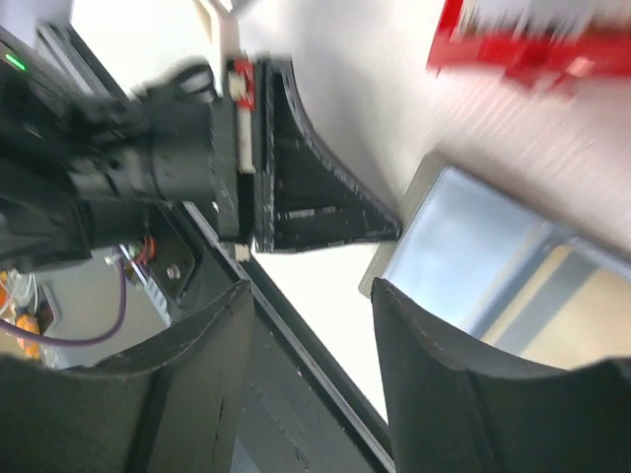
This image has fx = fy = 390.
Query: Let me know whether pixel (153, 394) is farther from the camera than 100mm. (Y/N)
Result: N
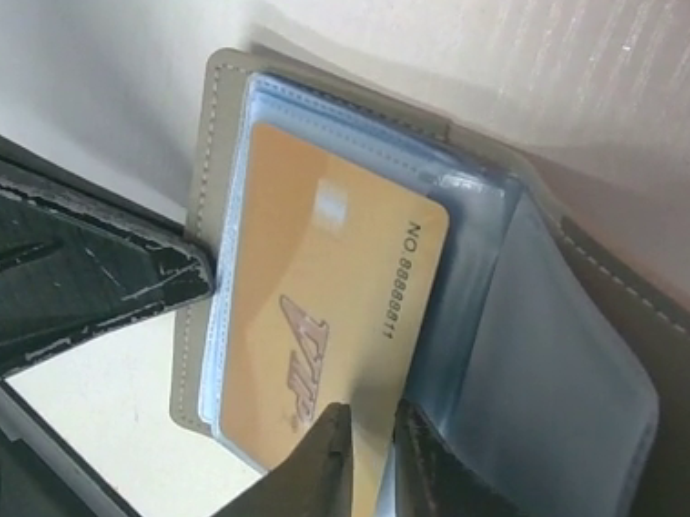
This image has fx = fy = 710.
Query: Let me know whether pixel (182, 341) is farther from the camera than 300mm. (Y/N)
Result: N
